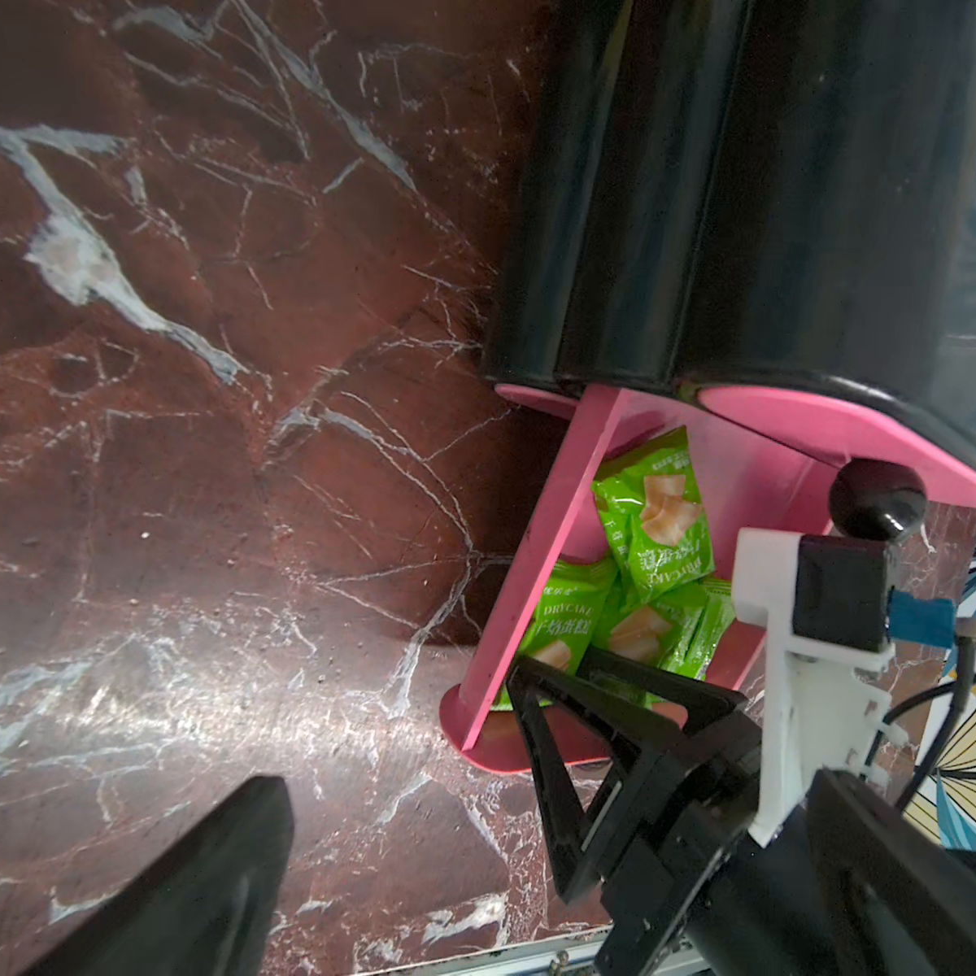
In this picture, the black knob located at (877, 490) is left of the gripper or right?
Right
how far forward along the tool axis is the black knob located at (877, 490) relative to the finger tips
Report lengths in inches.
Approx. 4.1 inches
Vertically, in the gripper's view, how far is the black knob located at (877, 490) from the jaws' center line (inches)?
0.1 inches up
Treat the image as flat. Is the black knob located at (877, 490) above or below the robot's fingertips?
Above
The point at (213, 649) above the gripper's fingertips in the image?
Yes
